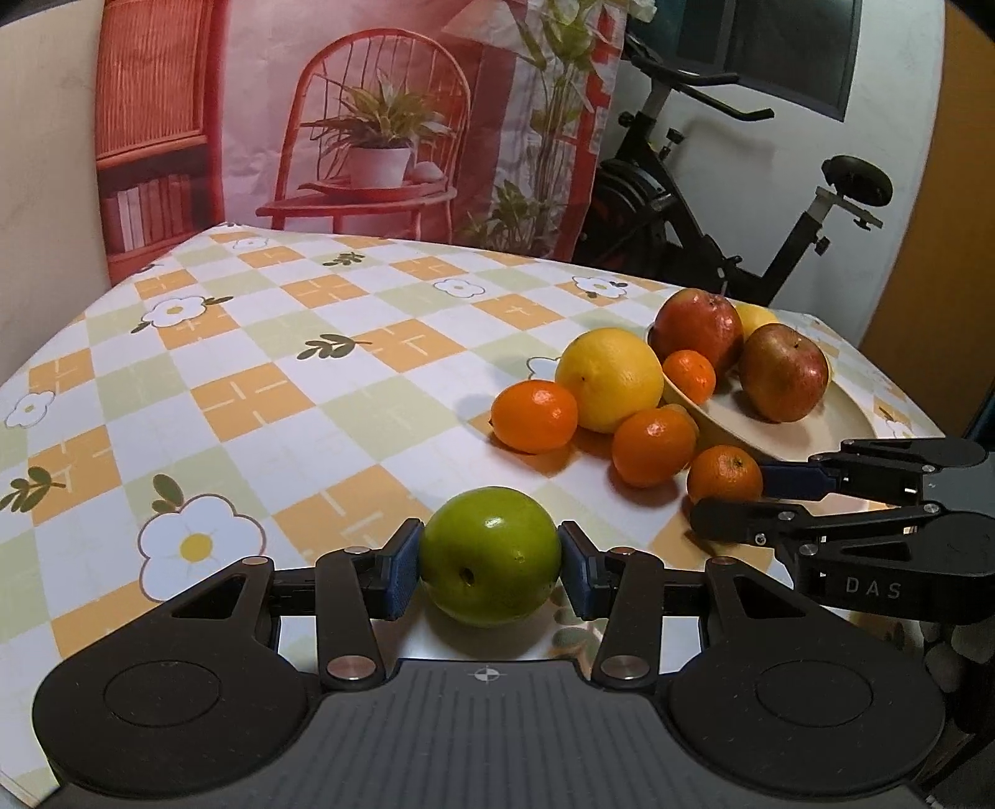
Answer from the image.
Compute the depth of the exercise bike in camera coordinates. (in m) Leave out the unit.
1.210
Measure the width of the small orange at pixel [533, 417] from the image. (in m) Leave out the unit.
0.040
